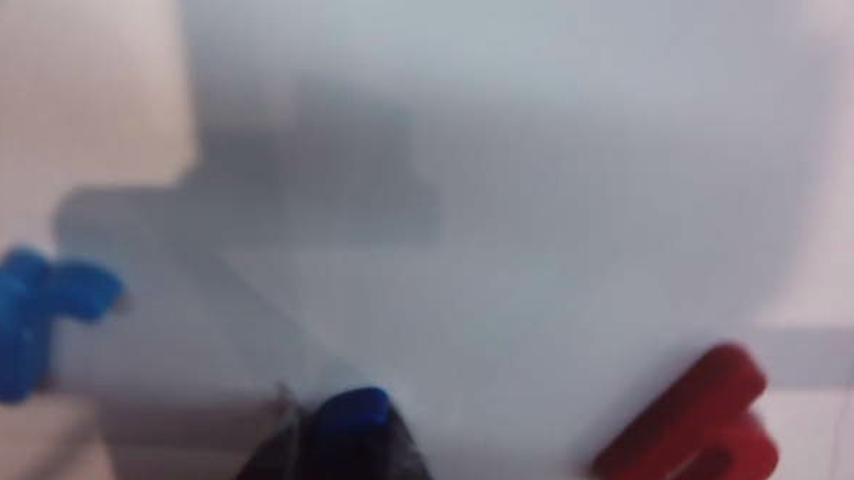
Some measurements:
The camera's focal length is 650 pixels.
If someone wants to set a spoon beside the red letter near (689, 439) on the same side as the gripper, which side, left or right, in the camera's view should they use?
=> left
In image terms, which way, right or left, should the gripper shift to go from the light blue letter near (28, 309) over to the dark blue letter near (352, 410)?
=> right
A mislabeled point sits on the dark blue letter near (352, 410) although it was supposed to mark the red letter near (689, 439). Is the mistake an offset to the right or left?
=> left
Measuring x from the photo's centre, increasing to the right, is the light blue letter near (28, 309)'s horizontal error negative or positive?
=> negative
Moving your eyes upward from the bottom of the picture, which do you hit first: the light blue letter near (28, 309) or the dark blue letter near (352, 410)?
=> the dark blue letter
